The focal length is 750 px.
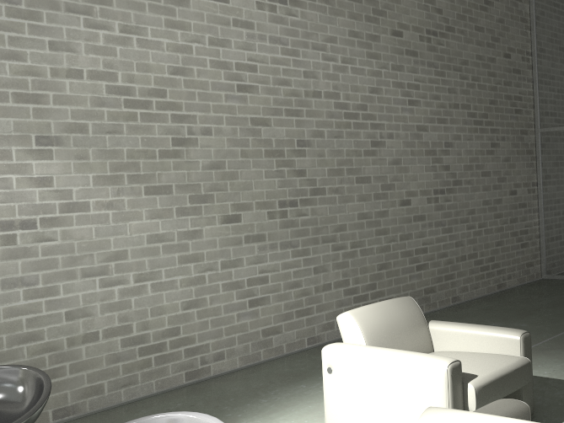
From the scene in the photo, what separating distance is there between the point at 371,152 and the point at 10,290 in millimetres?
3820

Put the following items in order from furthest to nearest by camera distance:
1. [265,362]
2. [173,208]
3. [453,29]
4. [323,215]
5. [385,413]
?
[453,29]
[323,215]
[265,362]
[173,208]
[385,413]

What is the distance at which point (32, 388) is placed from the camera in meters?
2.31

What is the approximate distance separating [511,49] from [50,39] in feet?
21.3

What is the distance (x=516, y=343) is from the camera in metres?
4.24

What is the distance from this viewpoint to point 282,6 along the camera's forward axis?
253 inches

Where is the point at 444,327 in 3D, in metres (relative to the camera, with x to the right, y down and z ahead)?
(1.00, 0.71, 4.57)

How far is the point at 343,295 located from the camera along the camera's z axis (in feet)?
22.8

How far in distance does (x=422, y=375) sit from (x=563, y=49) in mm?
7213

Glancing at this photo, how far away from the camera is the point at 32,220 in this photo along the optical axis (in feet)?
15.6

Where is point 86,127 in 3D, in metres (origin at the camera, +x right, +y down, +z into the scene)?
(-1.30, -0.56, 5.04)

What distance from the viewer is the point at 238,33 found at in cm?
604

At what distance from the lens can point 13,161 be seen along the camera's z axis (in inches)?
184

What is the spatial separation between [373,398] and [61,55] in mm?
2938

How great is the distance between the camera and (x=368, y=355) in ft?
13.1

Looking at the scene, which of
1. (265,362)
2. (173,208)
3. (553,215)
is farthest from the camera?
(553,215)

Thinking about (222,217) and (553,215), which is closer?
(222,217)

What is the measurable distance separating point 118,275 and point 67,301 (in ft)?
1.36

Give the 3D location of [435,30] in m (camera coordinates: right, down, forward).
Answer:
(1.70, -2.00, 8.18)

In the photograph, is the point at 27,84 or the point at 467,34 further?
the point at 467,34

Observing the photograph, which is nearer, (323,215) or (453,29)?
(323,215)

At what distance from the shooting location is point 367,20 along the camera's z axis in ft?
23.9

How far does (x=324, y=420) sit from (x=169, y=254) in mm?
1729
